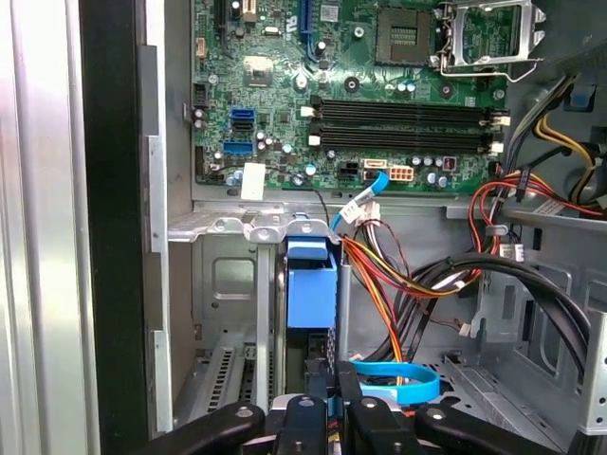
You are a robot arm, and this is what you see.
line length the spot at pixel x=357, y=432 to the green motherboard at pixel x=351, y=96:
24.6cm
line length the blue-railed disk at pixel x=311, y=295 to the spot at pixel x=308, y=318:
1.0cm
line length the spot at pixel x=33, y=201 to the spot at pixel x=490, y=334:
37.3cm
